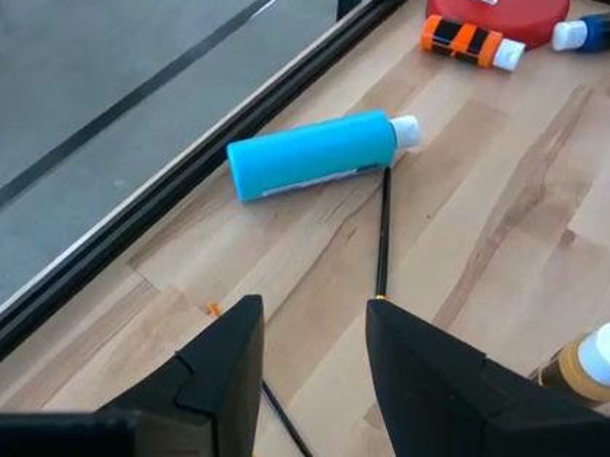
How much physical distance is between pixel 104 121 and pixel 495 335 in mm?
1658

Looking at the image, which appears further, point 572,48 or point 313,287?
point 572,48

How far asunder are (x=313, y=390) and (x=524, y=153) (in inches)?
11.20

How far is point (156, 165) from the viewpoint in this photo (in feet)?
5.08

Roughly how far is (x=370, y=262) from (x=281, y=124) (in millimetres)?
171

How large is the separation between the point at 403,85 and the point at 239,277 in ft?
0.88

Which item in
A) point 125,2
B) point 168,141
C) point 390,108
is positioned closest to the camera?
point 390,108

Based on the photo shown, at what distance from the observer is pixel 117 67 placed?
72.48 inches

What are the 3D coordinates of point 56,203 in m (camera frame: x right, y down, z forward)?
(-0.807, -0.083, 1.470)

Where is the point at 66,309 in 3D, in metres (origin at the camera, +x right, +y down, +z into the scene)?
(-0.186, 0.063, 0.353)

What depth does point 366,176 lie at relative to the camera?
422 millimetres

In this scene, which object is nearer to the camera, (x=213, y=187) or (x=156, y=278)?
(x=156, y=278)

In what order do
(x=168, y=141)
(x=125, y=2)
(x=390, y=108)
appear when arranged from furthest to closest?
(x=125, y=2) > (x=168, y=141) > (x=390, y=108)

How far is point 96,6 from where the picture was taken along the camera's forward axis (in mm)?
2084

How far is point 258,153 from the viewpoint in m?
0.38

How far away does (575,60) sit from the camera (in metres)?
0.50

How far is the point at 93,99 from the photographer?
5.710 ft

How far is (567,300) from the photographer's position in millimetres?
355

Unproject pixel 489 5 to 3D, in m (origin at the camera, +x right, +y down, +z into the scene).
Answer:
(0.196, -0.238, 0.517)

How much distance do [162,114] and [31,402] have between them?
4.961 feet

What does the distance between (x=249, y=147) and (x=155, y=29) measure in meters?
1.87

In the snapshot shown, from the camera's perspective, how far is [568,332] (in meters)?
0.34

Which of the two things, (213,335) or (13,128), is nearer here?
(213,335)
